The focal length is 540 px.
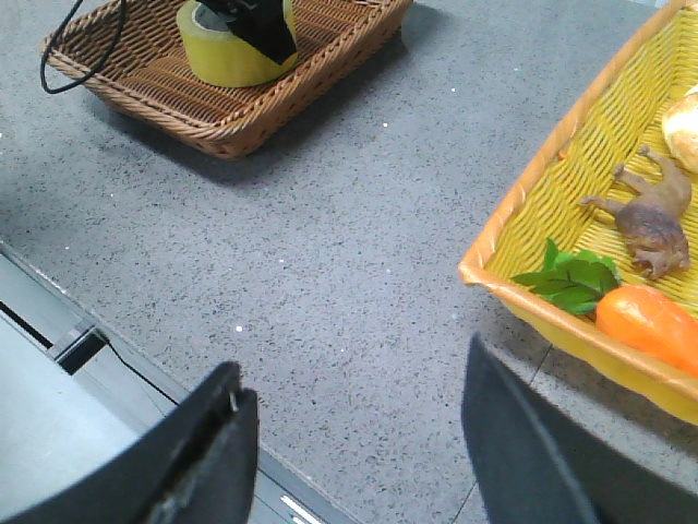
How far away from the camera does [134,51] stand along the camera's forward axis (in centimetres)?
55.5

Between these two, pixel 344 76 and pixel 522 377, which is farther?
pixel 344 76

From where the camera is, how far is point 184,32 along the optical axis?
1.637 ft

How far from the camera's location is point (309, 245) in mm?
412

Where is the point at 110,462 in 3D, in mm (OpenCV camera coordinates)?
(-33, 30, 76)

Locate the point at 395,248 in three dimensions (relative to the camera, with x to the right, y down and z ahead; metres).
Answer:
(0.038, -0.001, 0.406)

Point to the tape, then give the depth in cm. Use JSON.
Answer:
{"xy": [224, 55], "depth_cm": 49.6}

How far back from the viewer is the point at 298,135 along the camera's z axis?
0.494 meters

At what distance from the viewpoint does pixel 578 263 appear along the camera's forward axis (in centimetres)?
31.2

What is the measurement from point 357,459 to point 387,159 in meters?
0.256

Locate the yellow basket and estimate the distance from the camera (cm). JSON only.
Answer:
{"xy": [533, 197], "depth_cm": 34.9}

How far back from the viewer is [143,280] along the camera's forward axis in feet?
1.306

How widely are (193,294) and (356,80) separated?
28.4 centimetres

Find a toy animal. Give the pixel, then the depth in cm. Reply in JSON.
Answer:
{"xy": [650, 219], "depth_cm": 35.7}

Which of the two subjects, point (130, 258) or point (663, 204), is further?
point (130, 258)

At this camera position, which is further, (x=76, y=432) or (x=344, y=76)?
(x=76, y=432)

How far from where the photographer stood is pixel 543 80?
532mm

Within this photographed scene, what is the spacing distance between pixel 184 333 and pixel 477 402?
0.979 feet

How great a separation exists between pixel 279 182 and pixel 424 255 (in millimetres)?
142

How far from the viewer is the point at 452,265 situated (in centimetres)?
39.3
